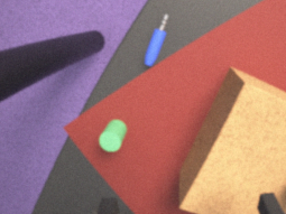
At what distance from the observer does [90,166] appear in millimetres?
263

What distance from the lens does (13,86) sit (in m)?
0.45

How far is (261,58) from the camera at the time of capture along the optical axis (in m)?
0.21

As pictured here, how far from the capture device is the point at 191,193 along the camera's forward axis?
7.48 inches

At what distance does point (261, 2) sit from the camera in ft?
0.63

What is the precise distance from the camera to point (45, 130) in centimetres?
116.5

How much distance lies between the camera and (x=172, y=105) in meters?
0.23

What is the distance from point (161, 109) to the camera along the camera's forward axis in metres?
0.23
